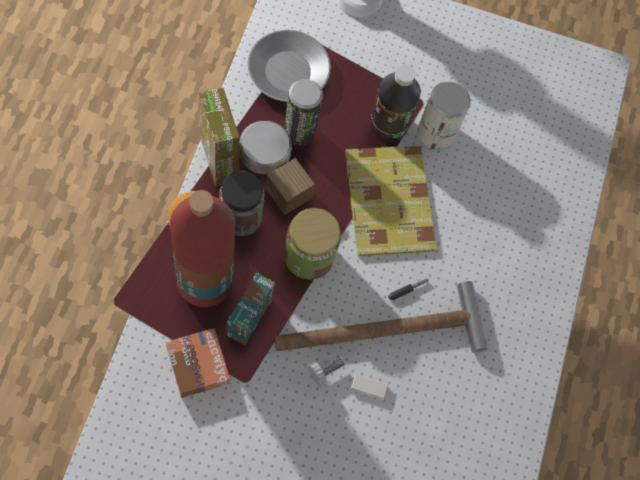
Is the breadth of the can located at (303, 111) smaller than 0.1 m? Yes.
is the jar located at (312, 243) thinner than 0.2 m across Yes.
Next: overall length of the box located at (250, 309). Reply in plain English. I'd put the box located at (250, 309) at 0.11 m.
